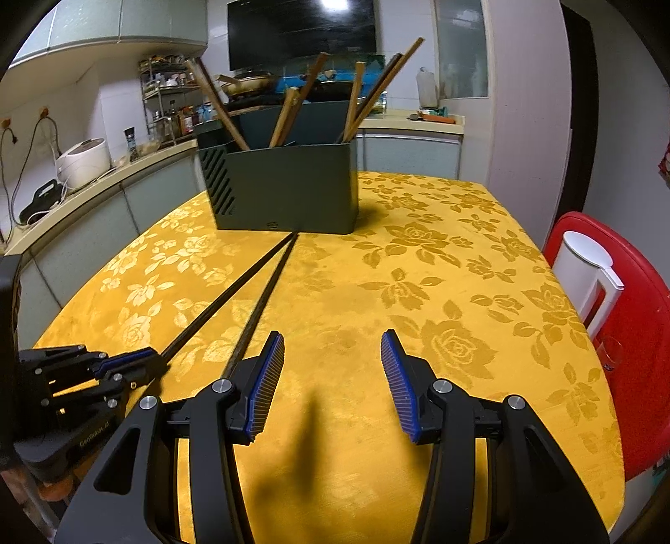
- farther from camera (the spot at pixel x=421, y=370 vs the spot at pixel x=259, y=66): The spot at pixel x=259, y=66
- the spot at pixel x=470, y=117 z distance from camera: 69 centimetres
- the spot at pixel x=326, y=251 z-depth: 29 centimetres
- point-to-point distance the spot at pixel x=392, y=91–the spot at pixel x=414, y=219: 128 centimetres
